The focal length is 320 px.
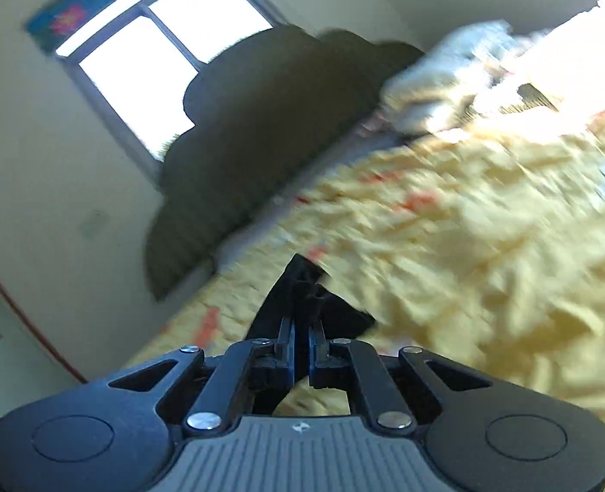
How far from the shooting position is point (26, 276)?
1.31m

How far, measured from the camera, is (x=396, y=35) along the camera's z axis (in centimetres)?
167.7

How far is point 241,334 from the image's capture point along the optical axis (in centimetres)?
47.9

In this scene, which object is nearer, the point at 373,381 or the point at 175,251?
the point at 373,381

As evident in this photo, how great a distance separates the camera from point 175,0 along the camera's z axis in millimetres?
1374

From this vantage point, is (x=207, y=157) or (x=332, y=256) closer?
(x=332, y=256)

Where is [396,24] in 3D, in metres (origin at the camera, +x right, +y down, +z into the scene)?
(0.603, -1.422, 1.666)

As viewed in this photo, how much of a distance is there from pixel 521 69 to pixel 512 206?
541mm

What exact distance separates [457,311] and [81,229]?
67.70 inches

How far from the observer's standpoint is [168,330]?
842mm

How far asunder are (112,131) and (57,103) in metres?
0.41

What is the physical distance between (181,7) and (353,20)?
1.02 metres

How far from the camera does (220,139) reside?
1.48 m

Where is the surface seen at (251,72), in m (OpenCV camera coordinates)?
(-0.259, -0.884, 1.473)

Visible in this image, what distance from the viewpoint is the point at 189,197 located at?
1.49 m

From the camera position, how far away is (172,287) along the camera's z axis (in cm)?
151.8

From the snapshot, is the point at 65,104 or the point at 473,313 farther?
the point at 65,104

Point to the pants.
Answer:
[304,293]
